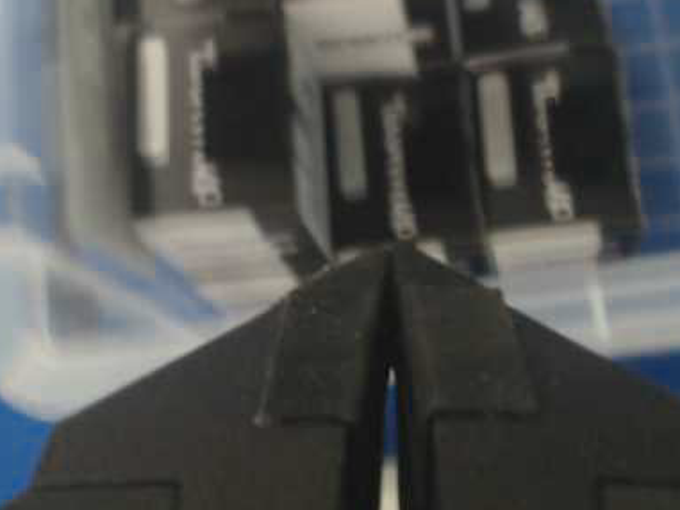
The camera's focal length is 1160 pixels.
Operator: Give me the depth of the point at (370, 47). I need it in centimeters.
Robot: 36.6 centimetres
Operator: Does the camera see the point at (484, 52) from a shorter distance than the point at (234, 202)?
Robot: no
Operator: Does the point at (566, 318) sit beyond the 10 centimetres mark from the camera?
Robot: yes
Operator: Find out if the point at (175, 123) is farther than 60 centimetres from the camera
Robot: no
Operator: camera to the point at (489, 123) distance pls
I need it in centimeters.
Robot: 37.9 centimetres
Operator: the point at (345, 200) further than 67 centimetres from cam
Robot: no
